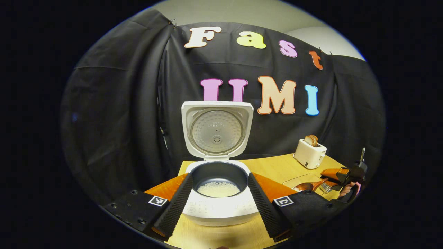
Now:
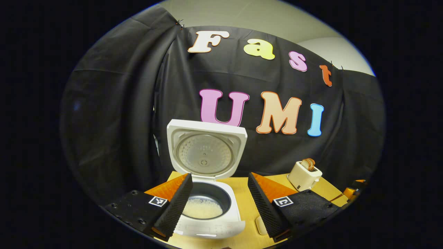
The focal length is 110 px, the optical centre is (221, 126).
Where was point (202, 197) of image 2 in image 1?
[218, 180]
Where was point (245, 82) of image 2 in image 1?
[242, 70]
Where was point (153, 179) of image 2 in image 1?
[164, 172]
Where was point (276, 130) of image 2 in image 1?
[276, 111]
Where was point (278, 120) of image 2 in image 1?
[276, 102]
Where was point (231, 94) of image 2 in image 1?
[230, 81]
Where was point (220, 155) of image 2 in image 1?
[232, 129]
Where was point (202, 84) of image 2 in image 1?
[202, 75]
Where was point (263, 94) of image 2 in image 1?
[259, 78]
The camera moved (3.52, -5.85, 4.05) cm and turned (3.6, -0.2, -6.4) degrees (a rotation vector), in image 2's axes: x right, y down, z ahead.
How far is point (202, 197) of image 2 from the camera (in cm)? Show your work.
Match in image 1: (218, 180)
Lens distortion: too large to triangulate
Depth by eye ≈ 36.0 cm
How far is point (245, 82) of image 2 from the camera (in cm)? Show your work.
Match in image 1: (242, 70)
Lens distortion: too large to triangulate
Depth by eye ≈ 59.9 cm
